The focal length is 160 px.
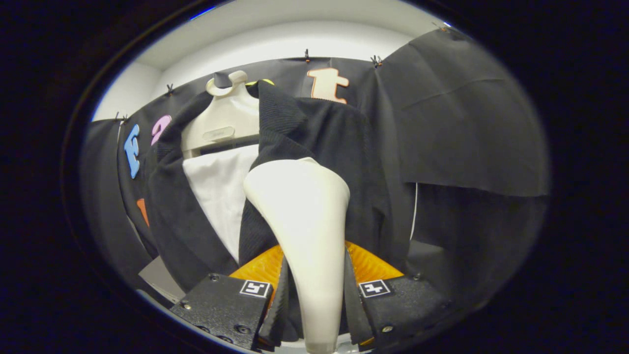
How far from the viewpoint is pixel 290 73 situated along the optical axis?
19.42 inches

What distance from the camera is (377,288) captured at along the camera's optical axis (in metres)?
0.060

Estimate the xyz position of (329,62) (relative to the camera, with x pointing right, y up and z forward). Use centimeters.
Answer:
(4.9, 60.1, 51.9)

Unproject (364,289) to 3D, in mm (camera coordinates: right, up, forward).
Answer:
(25, -69, 62)

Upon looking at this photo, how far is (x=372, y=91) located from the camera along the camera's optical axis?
1.935 feet

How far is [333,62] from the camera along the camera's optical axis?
0.521 meters

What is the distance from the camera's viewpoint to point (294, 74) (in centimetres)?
49.8

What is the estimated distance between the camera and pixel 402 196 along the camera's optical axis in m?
0.621

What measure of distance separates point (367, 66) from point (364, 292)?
88.3 centimetres

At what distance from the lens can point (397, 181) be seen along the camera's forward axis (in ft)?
2.031

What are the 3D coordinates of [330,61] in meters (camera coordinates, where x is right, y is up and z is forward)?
(0.054, 0.609, 0.518)

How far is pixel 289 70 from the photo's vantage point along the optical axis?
1.607 feet

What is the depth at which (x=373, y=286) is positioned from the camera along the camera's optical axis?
0.208ft
